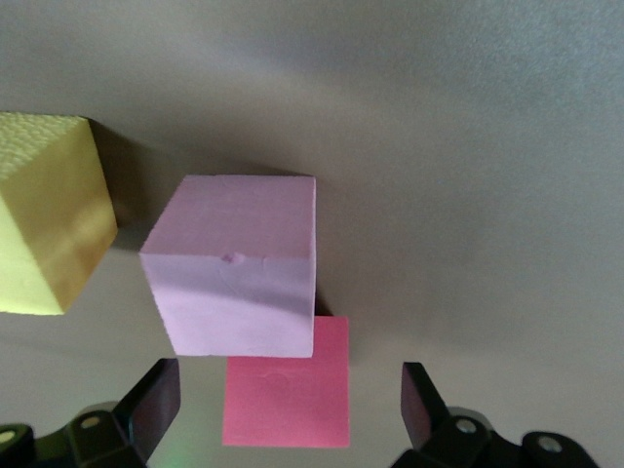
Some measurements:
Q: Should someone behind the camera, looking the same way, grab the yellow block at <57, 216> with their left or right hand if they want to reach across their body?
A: Right.
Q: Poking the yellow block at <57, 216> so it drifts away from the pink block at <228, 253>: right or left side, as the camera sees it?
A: Right.
